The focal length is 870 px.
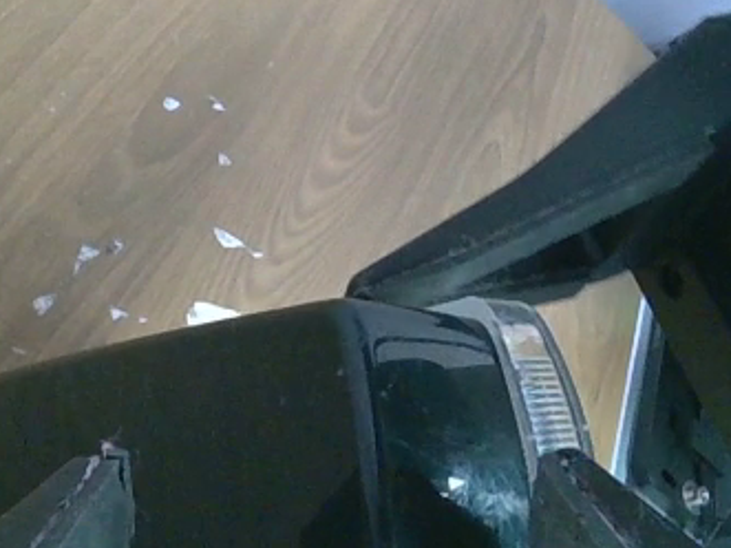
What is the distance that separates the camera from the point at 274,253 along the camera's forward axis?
1.165ft

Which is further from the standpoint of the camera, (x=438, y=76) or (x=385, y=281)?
(x=438, y=76)

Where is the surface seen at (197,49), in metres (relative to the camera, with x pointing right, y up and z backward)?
(-0.073, 0.098, -0.369)

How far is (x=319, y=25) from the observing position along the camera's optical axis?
42.5 cm

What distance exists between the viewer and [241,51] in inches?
15.19

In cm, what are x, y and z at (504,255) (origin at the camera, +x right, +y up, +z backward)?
(2.2, 0.3, -13.9)

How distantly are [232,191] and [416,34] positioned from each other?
173 millimetres

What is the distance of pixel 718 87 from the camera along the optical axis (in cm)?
13.8

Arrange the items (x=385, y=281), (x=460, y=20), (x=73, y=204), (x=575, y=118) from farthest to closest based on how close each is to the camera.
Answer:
1. (x=575, y=118)
2. (x=460, y=20)
3. (x=73, y=204)
4. (x=385, y=281)

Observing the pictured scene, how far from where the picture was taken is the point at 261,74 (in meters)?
0.388

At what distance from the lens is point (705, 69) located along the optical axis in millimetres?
139

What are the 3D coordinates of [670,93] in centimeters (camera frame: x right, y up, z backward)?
(4.9, 2.9, -13.8)

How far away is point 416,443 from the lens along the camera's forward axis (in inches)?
4.08

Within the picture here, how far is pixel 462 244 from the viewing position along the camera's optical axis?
136mm

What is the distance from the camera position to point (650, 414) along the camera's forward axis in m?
0.457

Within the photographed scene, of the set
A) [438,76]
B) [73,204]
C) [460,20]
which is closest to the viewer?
[73,204]

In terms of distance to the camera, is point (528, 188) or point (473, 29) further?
point (473, 29)

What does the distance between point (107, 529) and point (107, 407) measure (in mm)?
42

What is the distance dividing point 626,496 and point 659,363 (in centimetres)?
41.7

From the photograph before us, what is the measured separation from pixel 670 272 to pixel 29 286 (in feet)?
0.669

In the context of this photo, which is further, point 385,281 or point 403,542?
point 385,281

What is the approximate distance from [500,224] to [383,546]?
0.056 m

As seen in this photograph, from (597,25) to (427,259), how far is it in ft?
1.716
